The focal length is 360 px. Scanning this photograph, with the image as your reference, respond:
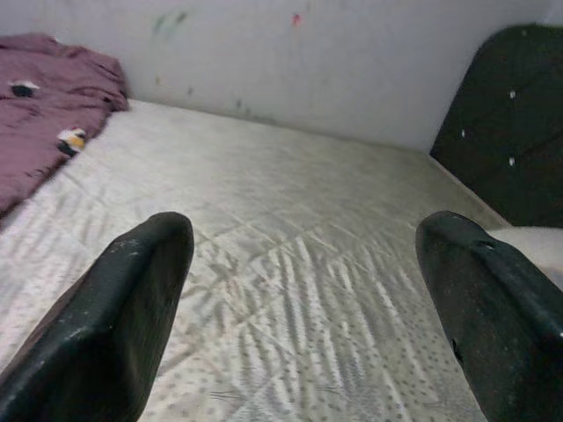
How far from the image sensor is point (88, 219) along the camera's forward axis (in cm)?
66.4

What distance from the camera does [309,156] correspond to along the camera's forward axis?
118.3 cm

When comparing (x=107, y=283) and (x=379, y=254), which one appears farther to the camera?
(x=379, y=254)

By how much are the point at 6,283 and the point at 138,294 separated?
581mm

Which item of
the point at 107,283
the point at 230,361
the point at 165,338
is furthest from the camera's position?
the point at 230,361

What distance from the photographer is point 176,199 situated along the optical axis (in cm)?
78.7

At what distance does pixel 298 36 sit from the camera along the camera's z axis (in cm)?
124.7

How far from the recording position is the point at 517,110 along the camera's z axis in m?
1.11

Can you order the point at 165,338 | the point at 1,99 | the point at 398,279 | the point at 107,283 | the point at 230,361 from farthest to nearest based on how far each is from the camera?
the point at 1,99 → the point at 398,279 → the point at 230,361 → the point at 165,338 → the point at 107,283

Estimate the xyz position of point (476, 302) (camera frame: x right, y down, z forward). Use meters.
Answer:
(0.039, 0.019, 0.073)

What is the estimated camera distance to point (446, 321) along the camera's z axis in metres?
0.09

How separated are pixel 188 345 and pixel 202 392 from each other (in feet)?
0.23

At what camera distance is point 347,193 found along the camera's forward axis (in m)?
1.01

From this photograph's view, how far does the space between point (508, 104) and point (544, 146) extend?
0.699 feet

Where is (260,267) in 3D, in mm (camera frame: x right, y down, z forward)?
(-43, 103, 655)

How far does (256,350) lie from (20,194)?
53.0cm

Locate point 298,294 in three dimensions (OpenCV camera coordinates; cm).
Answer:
(2.4, 14.3, 61.9)

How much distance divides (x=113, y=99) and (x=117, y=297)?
1.20 m

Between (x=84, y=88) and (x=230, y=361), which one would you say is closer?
(x=230, y=361)

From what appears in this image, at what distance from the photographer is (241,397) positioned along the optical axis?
441 millimetres

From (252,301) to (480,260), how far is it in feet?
1.75

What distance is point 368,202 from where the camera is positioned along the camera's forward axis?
0.99 meters

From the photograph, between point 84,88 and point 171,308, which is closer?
point 171,308
